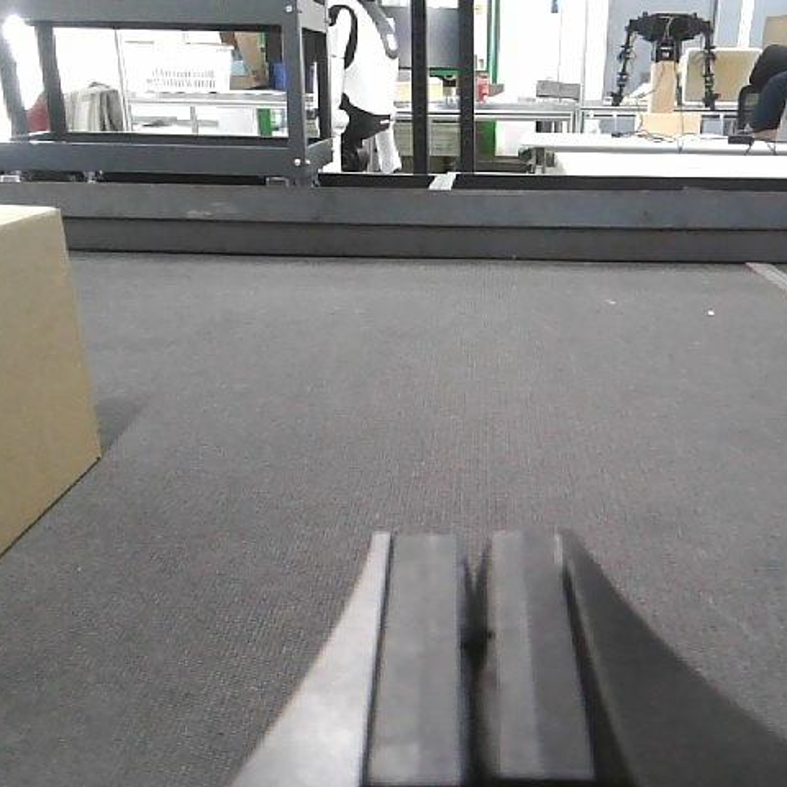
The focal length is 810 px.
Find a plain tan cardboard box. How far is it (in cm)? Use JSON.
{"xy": [18, 422], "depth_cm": 42.0}
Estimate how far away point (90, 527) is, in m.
0.419
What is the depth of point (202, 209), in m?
0.979
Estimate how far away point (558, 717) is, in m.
0.077
